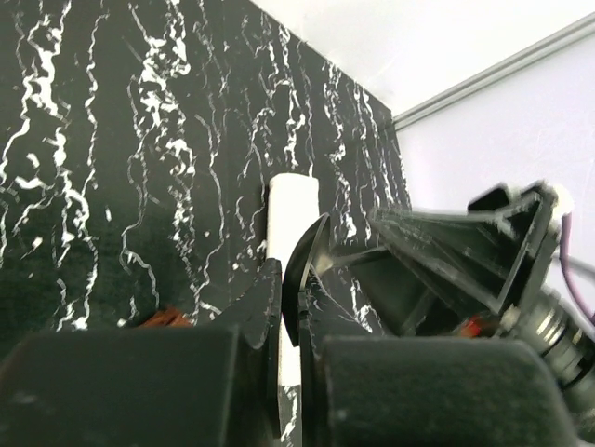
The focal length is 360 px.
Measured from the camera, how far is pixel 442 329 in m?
0.22

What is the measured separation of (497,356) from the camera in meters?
0.03

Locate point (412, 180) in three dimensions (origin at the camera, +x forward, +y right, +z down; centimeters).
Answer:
(87.0, 27.3, -11.2)

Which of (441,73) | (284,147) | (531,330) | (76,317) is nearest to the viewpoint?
(531,330)

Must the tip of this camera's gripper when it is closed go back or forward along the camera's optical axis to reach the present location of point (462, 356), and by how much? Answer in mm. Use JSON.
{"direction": "back", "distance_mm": 116}

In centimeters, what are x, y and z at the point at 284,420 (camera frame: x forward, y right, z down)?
(39.9, -1.5, 21.4)

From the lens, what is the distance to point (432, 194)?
0.84 m

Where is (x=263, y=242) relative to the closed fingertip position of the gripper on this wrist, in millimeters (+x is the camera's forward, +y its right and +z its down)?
(304, -42, 0)

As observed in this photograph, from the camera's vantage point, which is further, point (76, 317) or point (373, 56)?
point (373, 56)

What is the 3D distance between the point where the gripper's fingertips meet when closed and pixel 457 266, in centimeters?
10.7

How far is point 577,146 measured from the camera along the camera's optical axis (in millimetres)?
674

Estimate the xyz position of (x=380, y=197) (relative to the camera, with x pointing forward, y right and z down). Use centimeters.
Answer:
(72.2, 16.3, -5.8)

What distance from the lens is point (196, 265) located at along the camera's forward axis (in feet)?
1.23

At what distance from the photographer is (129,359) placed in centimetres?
3.3

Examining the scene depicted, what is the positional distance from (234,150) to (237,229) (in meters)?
0.11

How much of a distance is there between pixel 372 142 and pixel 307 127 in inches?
8.72

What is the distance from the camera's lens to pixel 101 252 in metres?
0.31

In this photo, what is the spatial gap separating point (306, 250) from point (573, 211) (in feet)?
2.39

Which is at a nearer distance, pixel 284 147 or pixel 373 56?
pixel 284 147

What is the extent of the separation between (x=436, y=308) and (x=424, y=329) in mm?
15

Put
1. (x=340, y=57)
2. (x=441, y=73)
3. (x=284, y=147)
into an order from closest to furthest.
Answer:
1. (x=284, y=147)
2. (x=340, y=57)
3. (x=441, y=73)

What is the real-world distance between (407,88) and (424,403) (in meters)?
0.91

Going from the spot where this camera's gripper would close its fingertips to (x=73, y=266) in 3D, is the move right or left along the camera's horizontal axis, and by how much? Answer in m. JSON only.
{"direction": "left", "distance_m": 0.180}

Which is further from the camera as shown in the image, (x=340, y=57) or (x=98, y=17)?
(x=340, y=57)

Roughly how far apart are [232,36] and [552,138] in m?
0.63

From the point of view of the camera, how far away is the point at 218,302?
1.248 feet

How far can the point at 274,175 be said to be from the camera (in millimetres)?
505
